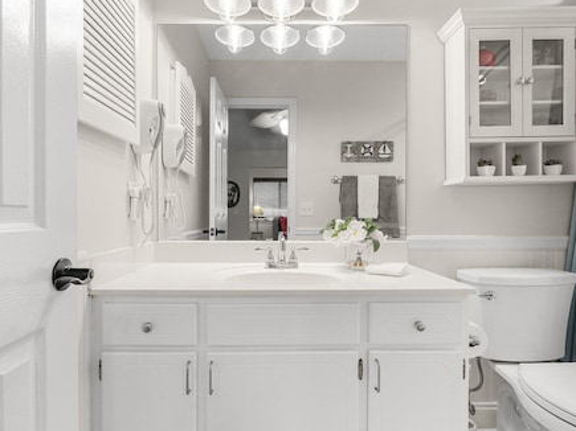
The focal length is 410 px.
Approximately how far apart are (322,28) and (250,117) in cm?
53

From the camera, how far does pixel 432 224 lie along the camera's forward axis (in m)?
2.05

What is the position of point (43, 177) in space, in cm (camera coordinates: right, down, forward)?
(-44, -7, 72)

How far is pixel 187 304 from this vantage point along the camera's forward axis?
4.40ft

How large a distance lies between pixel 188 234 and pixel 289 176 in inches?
22.1

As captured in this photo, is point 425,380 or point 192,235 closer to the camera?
point 425,380

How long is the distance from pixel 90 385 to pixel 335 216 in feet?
4.06

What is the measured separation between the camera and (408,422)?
1.37 m

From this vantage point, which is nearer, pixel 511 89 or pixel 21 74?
pixel 21 74

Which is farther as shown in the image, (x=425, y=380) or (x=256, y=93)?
(x=256, y=93)

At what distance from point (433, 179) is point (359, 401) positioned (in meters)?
1.15

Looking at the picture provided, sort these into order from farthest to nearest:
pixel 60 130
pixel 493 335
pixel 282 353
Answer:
1. pixel 493 335
2. pixel 282 353
3. pixel 60 130

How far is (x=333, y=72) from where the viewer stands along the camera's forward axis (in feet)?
6.56

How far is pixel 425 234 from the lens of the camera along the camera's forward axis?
2.04 metres

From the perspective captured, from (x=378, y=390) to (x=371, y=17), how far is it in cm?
166

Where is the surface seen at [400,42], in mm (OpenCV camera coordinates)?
(538, -831, 2021)

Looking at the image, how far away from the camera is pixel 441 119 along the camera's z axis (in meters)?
2.04

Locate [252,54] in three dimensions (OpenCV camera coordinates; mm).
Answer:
(-176, -777, 2003)

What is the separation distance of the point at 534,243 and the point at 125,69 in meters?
2.00

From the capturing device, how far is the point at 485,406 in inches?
80.5

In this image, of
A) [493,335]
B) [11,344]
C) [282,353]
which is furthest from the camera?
[493,335]

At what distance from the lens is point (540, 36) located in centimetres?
187

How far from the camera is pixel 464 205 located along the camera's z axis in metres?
2.06
